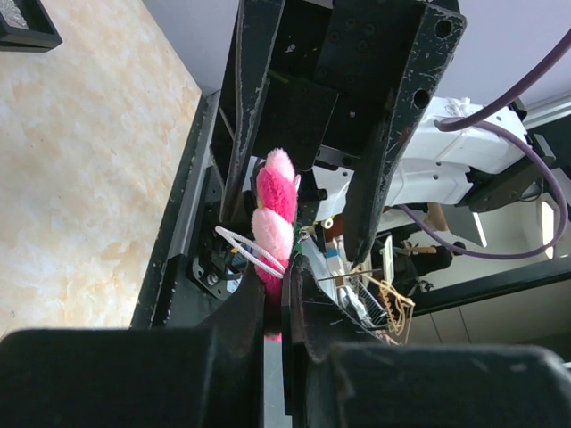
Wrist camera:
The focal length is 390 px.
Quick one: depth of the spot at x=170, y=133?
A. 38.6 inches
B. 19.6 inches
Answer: B
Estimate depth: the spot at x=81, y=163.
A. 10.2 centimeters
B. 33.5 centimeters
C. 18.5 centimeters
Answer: B
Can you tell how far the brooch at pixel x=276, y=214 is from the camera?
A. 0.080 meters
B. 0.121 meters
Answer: B
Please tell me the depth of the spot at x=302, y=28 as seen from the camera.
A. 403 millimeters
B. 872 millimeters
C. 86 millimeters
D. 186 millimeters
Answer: D
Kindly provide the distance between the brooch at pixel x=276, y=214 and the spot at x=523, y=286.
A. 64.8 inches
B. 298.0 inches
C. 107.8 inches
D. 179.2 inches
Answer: D
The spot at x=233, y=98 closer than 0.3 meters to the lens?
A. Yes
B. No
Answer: A
